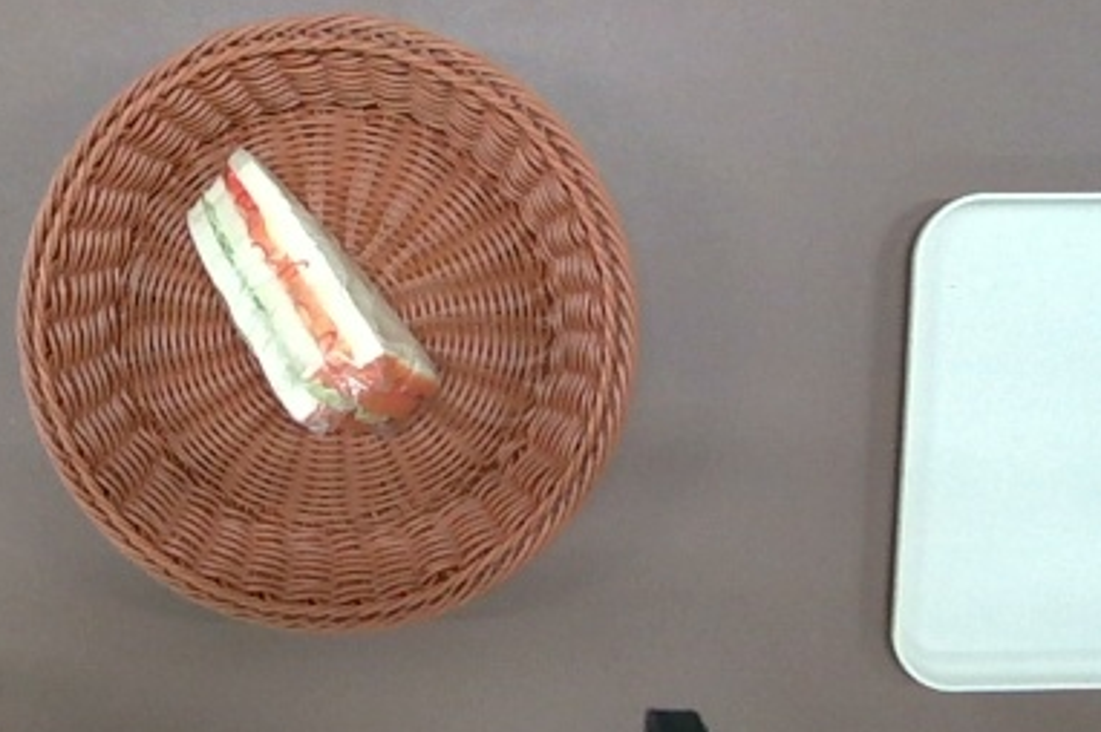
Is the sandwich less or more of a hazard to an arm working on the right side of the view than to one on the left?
less
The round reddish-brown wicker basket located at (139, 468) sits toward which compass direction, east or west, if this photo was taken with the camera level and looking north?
west
